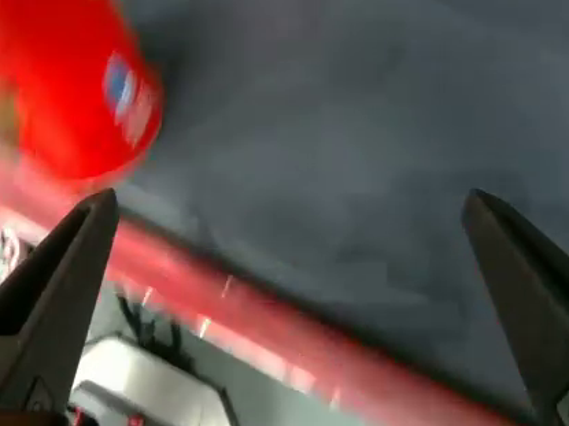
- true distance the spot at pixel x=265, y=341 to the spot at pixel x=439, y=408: 62 millimeters
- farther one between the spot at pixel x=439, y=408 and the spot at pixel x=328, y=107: the spot at pixel x=328, y=107
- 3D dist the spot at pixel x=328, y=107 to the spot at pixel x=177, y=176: 66 millimeters
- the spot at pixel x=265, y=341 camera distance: 159 millimeters
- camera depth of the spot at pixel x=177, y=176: 172 millimeters
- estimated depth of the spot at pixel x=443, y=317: 162 millimeters
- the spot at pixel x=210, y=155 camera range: 176 millimeters
